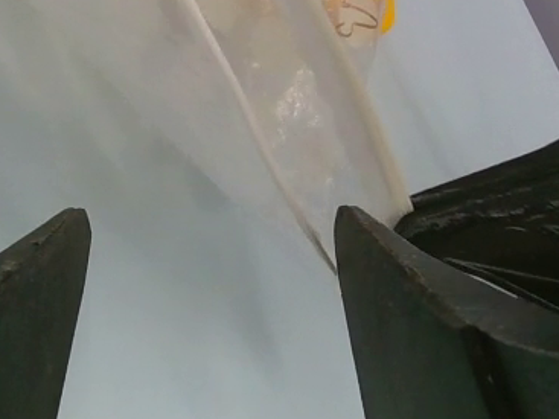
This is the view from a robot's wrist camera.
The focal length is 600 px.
**please estimate depth for the spot at (241, 282)
I need it in cm. A rough figure will do. Number only.**
33

**please estimate depth for the spot at (514, 17)
I need it in cm. A rough figure will do. Number only.**
63

**please estimate depth for the spot at (14, 113)
I need it in cm. A rough figure will do. Number only.**
26

**please estimate depth for the spot at (466, 412)
I need it in cm. A rough figure will do. Number only.**
8

